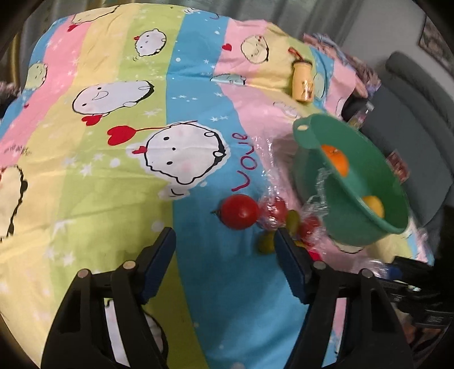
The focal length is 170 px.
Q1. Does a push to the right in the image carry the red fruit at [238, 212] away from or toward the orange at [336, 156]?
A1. Toward

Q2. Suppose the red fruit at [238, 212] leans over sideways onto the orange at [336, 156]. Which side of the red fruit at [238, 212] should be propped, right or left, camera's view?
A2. Right

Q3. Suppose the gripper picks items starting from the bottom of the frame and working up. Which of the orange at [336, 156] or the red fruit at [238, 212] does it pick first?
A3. The red fruit

